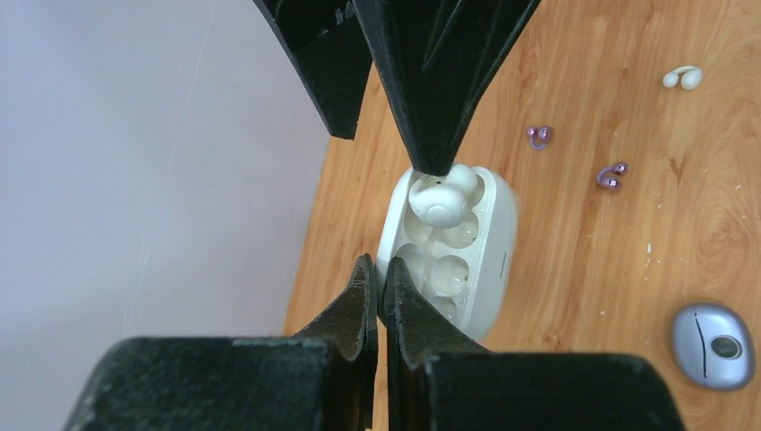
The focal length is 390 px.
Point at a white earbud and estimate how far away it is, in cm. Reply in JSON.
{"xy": [693, 72], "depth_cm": 33.7}
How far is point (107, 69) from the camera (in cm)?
44.1
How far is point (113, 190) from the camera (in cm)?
46.1
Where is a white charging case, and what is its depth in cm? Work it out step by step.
Location: (458, 258)
Endpoints: (384, 228), (510, 261)
Size in the image = √((510 − 384)² + (261 − 228)²) = 130 px
Real size ≈ 4.8 cm
Distance from the camera = focal length × real size / size in the image = 390 × 4.8 / 130 = 14.4 cm
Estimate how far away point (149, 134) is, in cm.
48.0
